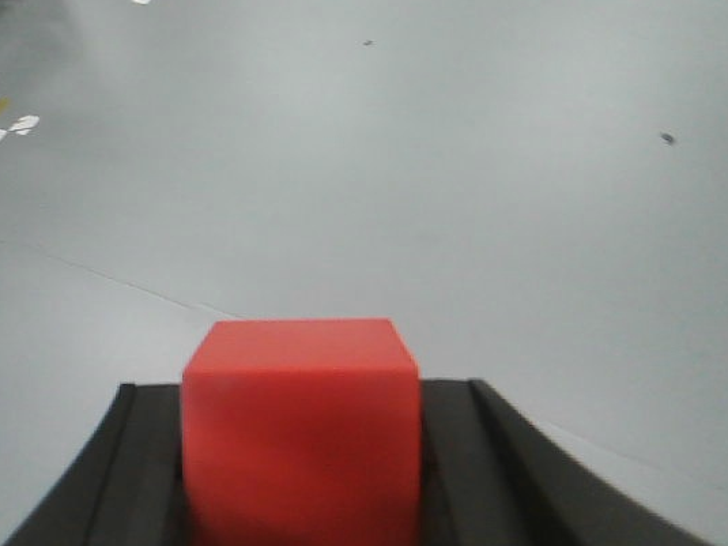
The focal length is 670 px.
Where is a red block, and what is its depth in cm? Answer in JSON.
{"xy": [302, 410], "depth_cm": 9.0}
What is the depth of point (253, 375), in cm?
8.9
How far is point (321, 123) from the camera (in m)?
1.582
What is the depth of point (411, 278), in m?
1.253
